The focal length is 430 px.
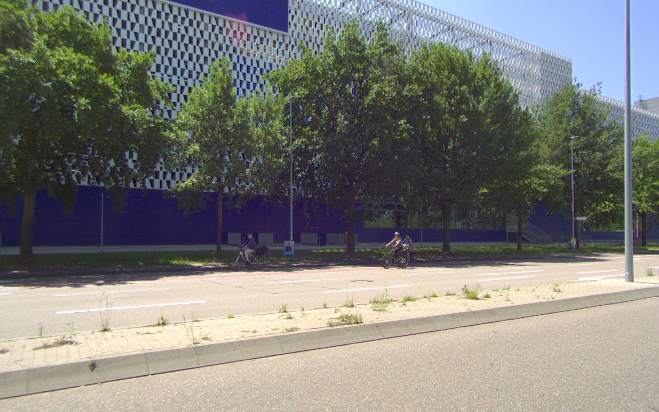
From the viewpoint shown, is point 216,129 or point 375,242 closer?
point 216,129

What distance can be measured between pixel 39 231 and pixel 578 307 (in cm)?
3612

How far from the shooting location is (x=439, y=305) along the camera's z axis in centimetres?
700

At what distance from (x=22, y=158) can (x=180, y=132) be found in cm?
774

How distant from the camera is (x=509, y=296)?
26.9ft

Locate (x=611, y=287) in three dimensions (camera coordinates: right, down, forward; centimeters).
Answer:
(613, 171, 979)

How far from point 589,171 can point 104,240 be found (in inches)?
1828

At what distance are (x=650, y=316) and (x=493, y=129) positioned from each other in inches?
1184

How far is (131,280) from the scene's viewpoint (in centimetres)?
1379

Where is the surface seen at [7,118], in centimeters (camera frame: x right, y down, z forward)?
(-1232, -321, 1591)

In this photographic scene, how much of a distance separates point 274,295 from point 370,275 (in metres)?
6.77

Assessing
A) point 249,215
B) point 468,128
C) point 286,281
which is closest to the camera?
point 286,281

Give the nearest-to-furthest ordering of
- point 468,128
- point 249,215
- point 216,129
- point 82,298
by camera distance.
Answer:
point 82,298 → point 216,129 → point 468,128 → point 249,215

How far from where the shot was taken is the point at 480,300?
7791mm

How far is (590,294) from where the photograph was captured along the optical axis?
903 cm

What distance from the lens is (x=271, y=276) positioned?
1551 centimetres

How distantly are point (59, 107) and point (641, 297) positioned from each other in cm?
2404

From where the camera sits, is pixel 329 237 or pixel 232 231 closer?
pixel 232 231

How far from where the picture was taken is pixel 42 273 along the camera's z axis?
17.2 meters

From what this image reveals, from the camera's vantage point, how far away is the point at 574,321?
6.95 metres

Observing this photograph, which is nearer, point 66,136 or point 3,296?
point 3,296

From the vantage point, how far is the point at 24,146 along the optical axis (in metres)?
19.4

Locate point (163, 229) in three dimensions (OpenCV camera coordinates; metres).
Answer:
(-14.72, 2.00, 37.44)
